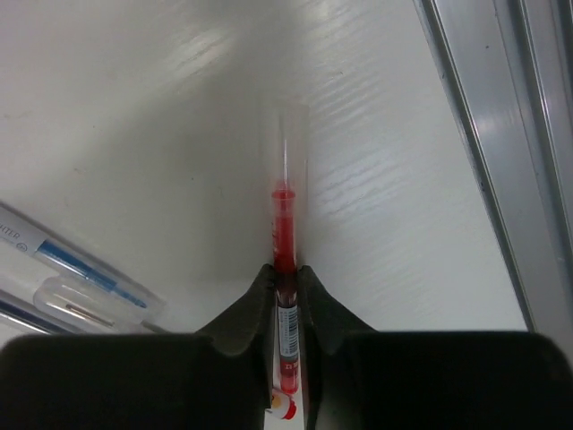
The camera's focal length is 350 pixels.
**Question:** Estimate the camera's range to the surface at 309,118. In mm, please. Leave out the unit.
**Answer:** 121

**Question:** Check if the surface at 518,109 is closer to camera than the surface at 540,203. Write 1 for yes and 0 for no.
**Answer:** 1

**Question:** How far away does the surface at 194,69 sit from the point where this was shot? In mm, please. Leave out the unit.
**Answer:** 111

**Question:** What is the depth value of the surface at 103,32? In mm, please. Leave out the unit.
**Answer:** 105

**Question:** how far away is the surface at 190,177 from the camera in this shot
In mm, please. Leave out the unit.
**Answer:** 127

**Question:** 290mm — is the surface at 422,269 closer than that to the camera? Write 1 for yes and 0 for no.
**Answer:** 1

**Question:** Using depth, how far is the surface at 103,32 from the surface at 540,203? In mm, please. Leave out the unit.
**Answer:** 177

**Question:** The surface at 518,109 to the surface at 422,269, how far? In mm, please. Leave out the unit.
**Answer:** 73

